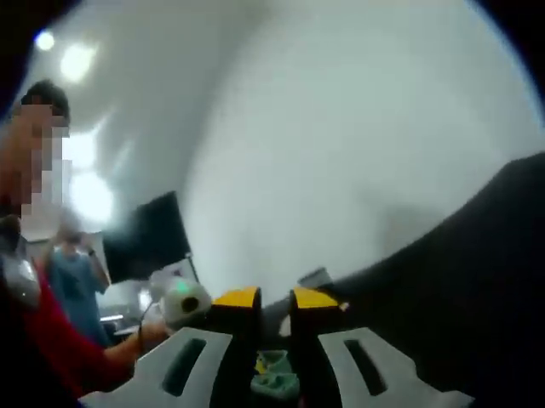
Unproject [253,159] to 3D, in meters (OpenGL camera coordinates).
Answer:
(-0.125, 0.258, -1.024)

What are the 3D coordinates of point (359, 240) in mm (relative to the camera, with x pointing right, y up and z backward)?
(314, -138, -605)

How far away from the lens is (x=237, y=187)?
3.929 feet

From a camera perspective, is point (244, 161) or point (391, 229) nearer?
point (391, 229)

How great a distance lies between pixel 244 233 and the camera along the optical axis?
120.2cm

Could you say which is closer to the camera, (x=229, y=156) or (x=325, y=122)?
(x=325, y=122)

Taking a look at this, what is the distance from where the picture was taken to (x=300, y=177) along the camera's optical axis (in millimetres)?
784

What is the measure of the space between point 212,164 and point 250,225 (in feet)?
2.260

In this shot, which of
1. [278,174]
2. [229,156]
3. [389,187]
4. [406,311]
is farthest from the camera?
[229,156]

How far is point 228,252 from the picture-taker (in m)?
1.454

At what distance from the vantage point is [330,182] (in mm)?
671

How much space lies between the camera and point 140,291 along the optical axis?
717mm

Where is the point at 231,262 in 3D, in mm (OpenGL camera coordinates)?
(-371, -499, -1447)

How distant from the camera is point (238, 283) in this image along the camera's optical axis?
1407mm

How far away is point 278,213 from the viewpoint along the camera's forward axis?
3.024ft

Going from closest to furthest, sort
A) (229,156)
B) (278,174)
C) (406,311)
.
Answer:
(406,311), (278,174), (229,156)

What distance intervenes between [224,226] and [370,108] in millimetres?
1304

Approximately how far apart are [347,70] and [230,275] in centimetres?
167.6

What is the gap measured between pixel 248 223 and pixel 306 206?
0.501 meters

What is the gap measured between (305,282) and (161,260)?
29.44 inches

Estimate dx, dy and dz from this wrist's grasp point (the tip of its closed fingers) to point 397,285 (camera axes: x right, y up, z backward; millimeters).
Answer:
(214, -95, -123)

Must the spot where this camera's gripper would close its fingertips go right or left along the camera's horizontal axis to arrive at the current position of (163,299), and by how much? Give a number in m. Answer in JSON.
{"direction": "left", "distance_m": 0.150}

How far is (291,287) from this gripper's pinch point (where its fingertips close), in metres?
0.900

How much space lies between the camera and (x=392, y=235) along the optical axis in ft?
1.661

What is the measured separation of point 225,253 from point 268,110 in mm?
1213

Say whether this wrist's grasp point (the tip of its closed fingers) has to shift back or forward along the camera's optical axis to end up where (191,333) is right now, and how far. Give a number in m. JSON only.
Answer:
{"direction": "back", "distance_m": 0.077}

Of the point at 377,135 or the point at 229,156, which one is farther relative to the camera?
the point at 229,156
